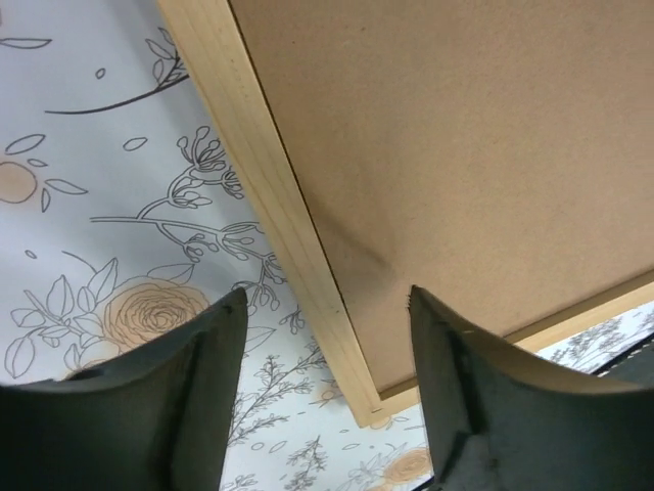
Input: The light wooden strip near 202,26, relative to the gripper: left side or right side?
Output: left
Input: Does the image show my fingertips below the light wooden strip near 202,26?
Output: yes
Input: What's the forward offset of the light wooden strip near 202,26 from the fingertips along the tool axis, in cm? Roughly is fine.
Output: 2 cm
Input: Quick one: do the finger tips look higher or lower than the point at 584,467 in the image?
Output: higher
